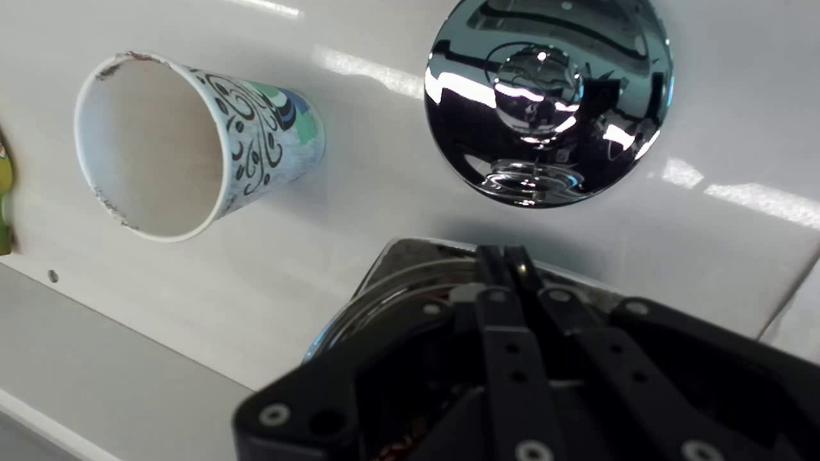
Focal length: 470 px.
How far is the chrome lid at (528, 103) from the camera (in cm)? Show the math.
Actual size ≈ 12.9 cm
Opposite edges: (426, 103), (669, 103)
Size in the image = 669 - 426 = 243 px
Distance = focal length · actual size / size in the image = 470 · 12.9 / 243 = 25.0 cm
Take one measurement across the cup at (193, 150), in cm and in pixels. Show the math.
Actual size ≈ 8.5 cm
Opposite edges: (170, 241), (214, 73)
Size in the image = √((214 - 170)² + (241 - 73)²) = 174 px
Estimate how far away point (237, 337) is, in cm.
39.3
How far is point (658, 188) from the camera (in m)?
0.263
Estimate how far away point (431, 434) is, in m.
0.084
